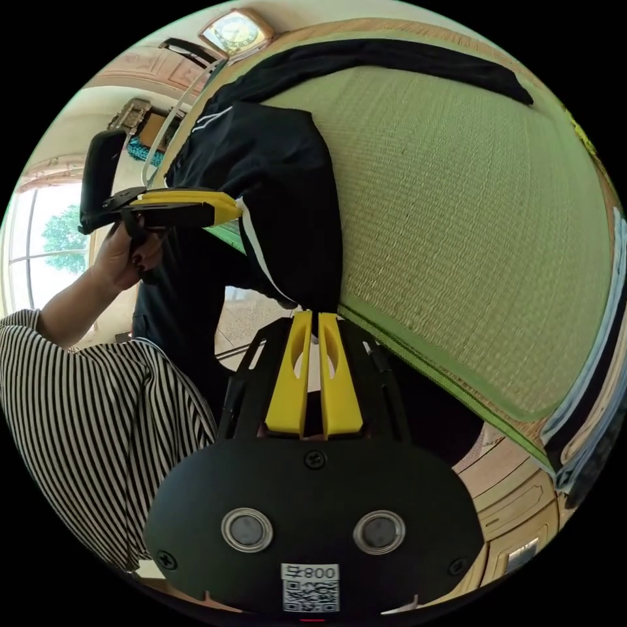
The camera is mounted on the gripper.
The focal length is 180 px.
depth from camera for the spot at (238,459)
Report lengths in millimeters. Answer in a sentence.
Measured from the camera, the spot at (238,459) is 43 mm away.
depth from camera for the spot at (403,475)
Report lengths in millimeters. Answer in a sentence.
Measured from the camera, the spot at (403,475) is 39 mm away.
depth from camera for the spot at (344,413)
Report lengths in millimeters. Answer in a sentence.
Measured from the camera, the spot at (344,413) is 64 mm away.
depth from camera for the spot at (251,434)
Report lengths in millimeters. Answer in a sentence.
Measured from the camera, the spot at (251,434) is 54 mm away.
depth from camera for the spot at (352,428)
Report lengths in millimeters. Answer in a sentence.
Measured from the camera, the spot at (352,428) is 59 mm away.
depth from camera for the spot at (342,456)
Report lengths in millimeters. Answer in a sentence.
Measured from the camera, the spot at (342,456) is 45 mm away.
